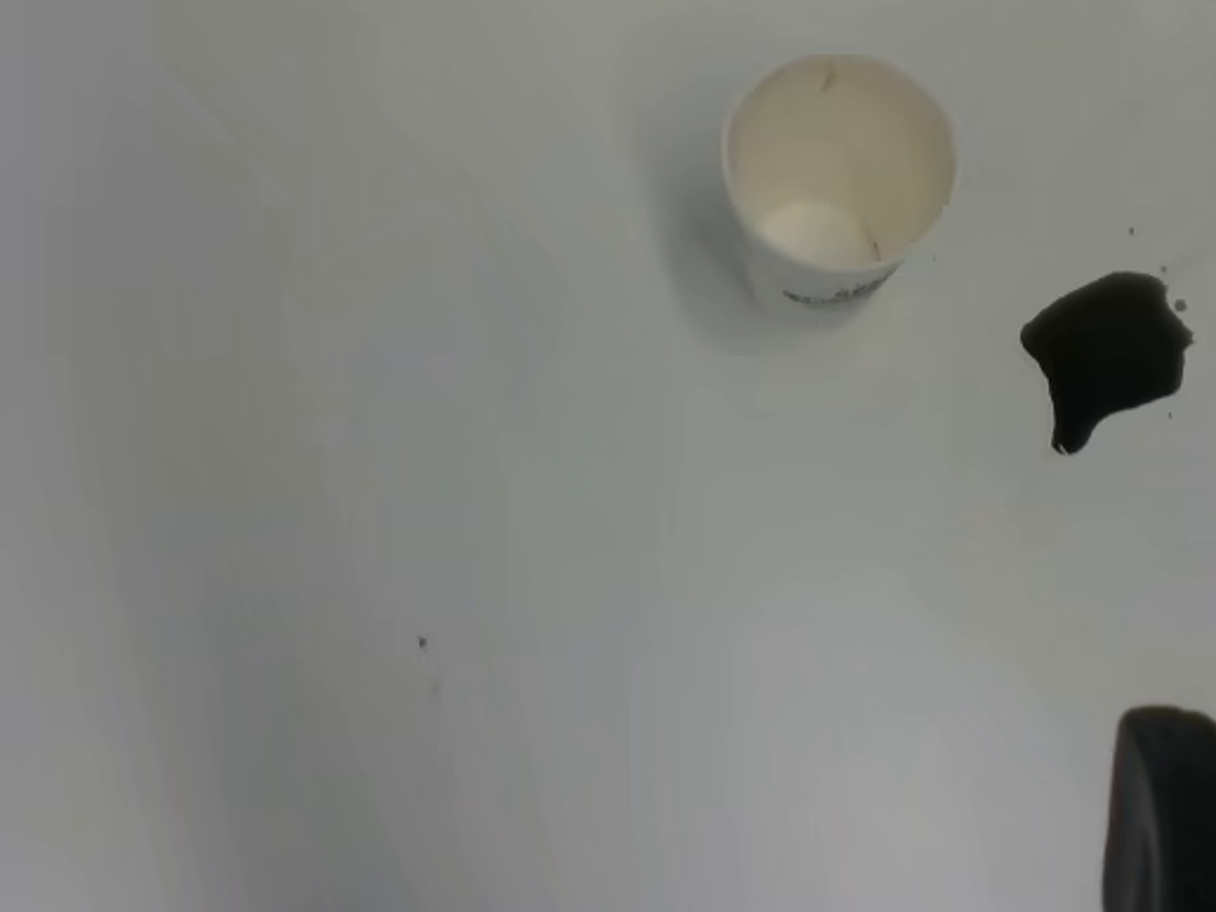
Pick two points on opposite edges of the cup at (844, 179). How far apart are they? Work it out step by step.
Physical size ≈ 8.9 cm
Endpoints: (804, 57), (879, 282)
Apparent size = √((879 - 804)² + (282 - 57)²) = 237 px
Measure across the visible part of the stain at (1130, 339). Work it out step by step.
Physical size ≈ 6.9 cm
Endpoints: (1049, 385), (1176, 314)
Apparent size = √((1176 - 1049)² + (385 - 314)²) = 145 px
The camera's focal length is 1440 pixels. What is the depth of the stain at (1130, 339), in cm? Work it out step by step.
Depth = focal length · physical size / apparent size = 1440 · 6.9 / 145 = 68.5 cm
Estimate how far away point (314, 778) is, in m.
0.59
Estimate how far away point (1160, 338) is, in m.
0.66
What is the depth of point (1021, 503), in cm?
63.5
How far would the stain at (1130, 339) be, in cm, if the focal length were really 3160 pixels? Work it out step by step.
Depth = focal length · physical size / apparent size = 3160 · 6.9 / 145 = 150.4 cm
